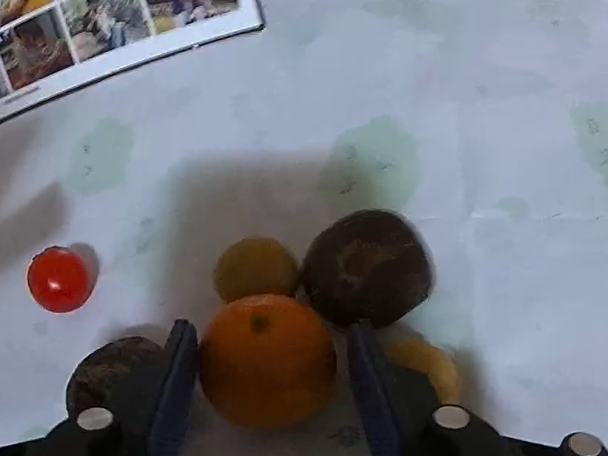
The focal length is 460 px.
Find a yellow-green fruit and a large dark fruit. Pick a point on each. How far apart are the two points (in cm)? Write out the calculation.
Yellow-green fruit: at (256, 268), depth ≈ 14.8 cm
Large dark fruit: at (367, 268), depth ≈ 13.5 cm
Offset across the image ≈ 3.4 cm
Depth offset = 14.8 − 13.5 = 1.3 cm
Straight-line distance = √(offset across the image² + depth offset²) = √(3.4² + 1.3²) = 3.6 cm
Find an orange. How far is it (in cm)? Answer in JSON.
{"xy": [267, 360], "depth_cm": 11.0}
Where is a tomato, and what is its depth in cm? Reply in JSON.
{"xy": [61, 280], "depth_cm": 16.6}
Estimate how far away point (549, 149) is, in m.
0.176
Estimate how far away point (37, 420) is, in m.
0.142
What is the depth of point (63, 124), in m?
0.295
